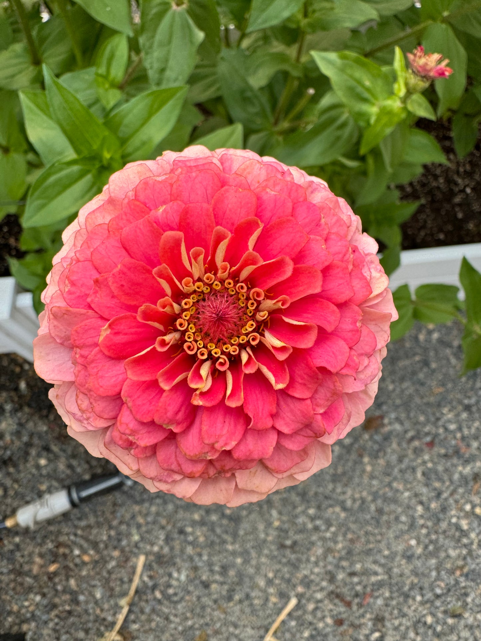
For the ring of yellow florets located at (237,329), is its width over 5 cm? No.
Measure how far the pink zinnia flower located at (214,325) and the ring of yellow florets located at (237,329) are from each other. 0.7 cm.
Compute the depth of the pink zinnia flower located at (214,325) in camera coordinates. 23.2 cm.
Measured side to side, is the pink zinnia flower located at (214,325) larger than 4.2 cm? Yes.
